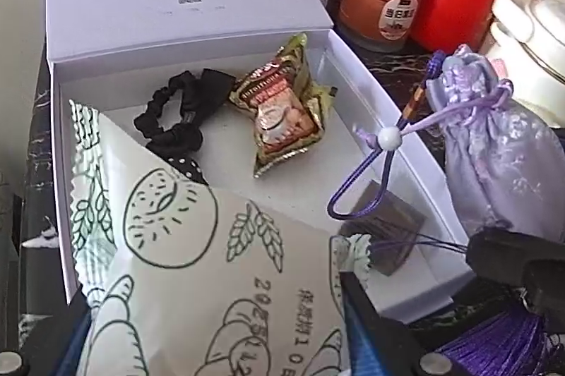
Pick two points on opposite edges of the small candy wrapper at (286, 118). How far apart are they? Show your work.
Real size ≈ 7.0 cm
Opposite edges: (261, 66), (302, 152)
Size in the image = √((302 - 261)² + (152 - 66)²) = 95 px
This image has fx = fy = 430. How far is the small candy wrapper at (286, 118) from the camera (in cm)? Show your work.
Depth = focal length · real size / size in the image = 430 · 7.0 / 95 = 31.7 cm
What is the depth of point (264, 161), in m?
0.297
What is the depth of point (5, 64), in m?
0.606
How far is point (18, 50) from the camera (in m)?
0.592
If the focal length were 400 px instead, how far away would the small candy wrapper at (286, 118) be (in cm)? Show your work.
Depth = focal length · real size / size in the image = 400 · 7.0 / 95 = 29.5 cm
